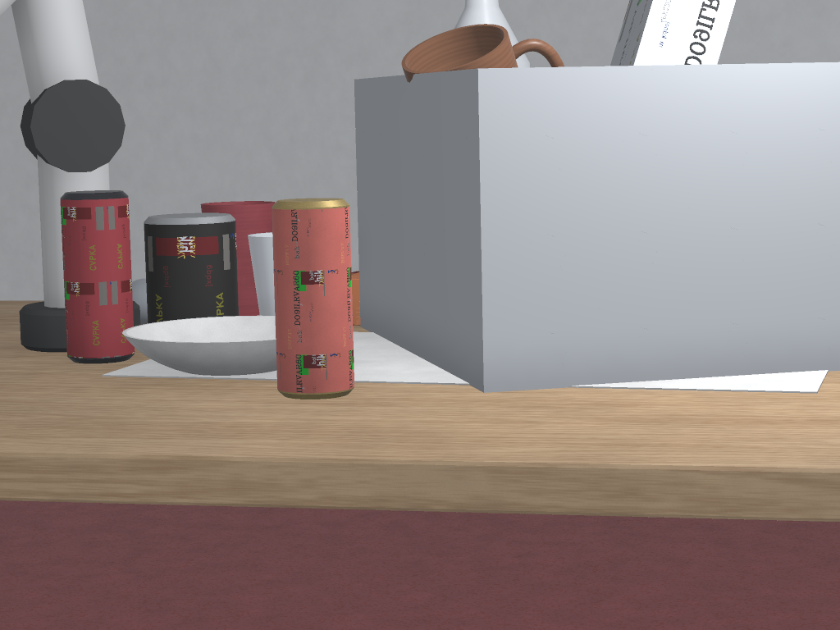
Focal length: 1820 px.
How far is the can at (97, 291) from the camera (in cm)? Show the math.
Physical span: about 13.5 cm
Opposite edges: (93, 190), (101, 362)
Span in pixels = sqrt((101 - 93)^2 + (362 - 190)^2) = 172 px
Distance from the camera = focal length * physical span / span in pixels = 1820 * 13.5 / 172 = 142.8 cm
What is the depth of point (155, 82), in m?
6.176
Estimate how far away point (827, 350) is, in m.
1.303
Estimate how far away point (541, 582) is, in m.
3.208
